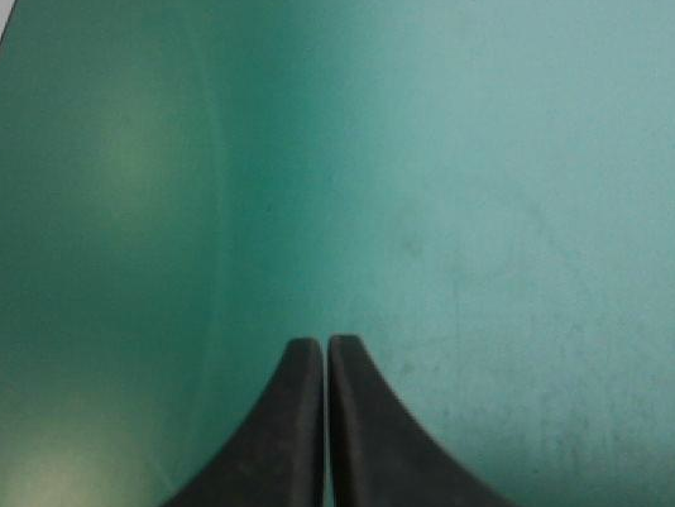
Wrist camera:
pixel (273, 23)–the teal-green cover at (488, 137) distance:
0.19 metres
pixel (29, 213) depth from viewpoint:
0.42 metres
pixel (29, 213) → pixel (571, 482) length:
0.38 metres
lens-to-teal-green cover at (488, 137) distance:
0.45 metres
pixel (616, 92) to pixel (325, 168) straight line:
0.22 metres
